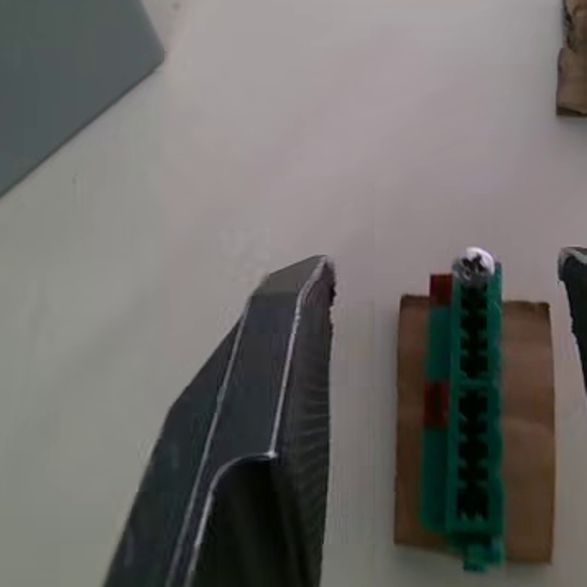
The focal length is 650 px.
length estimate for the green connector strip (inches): 1.9
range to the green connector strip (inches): 4.1
